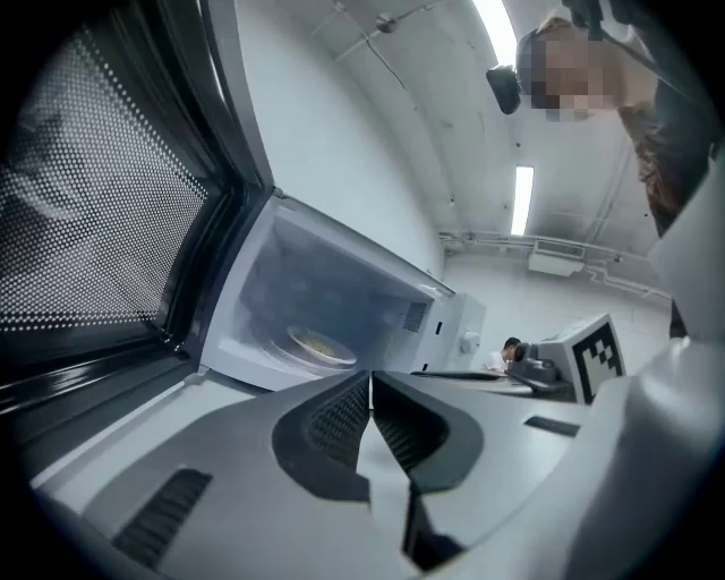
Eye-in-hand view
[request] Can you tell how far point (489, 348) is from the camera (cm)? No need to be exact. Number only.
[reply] 263
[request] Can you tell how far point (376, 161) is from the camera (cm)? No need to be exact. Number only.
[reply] 163
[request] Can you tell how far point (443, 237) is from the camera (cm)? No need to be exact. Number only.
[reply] 327
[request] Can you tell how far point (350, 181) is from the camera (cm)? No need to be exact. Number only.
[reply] 145
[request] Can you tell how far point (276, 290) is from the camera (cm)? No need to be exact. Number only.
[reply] 42
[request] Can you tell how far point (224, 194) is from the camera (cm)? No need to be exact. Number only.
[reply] 11
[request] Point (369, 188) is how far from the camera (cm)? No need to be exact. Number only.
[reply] 164
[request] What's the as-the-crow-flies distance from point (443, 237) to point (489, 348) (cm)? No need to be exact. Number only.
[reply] 234
